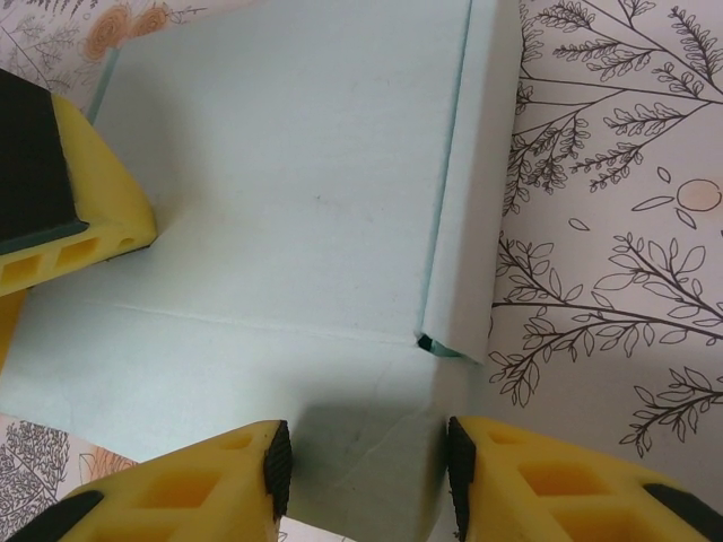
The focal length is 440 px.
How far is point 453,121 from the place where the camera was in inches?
3.83

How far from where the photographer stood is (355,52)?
114 mm

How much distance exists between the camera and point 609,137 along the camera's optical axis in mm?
122

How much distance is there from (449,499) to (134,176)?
0.438 ft

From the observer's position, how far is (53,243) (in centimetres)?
9.2

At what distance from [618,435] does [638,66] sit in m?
0.101

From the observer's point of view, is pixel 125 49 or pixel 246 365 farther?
pixel 125 49

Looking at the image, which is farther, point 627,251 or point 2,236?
point 627,251

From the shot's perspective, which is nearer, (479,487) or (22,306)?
(479,487)

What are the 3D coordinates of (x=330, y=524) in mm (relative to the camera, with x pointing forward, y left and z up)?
(89, 7, -51)

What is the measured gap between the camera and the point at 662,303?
4.14 inches

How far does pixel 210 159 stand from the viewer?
0.415 feet

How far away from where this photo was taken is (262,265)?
0.108 m

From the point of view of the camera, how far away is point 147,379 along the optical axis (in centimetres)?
11.6

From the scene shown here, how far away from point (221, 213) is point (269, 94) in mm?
36

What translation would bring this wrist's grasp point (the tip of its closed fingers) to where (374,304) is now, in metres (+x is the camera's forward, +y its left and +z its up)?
(0.000, -0.001, 0.029)

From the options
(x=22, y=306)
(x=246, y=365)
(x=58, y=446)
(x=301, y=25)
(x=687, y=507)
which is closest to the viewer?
(x=687, y=507)

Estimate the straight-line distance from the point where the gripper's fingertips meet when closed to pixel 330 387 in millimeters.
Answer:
14

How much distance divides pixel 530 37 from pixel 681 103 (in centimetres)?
5.0

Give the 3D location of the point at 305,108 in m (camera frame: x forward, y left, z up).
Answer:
(0.116, 0.016, 0.043)

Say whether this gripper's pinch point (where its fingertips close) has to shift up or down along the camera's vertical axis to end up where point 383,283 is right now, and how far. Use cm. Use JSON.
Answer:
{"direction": "up", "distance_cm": 3.3}

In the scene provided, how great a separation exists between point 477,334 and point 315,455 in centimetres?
4.7

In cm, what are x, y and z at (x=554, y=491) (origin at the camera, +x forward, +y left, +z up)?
(7.2, -3.1, -3.7)

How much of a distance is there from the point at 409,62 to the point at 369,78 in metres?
0.010

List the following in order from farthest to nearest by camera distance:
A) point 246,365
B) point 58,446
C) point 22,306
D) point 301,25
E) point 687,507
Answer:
point 58,446 → point 22,306 → point 301,25 → point 246,365 → point 687,507

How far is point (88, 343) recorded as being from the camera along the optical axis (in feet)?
0.426

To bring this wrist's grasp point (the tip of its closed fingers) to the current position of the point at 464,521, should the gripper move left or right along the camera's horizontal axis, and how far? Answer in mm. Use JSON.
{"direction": "right", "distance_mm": 18}
